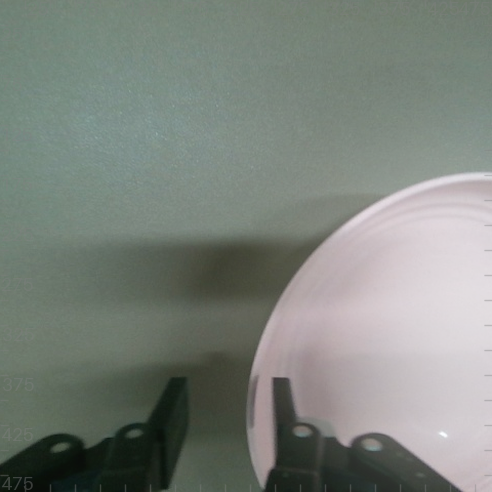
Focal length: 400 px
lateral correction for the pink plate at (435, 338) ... right
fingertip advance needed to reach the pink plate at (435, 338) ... 47 millimeters
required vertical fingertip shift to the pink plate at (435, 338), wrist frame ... 11 millimeters up
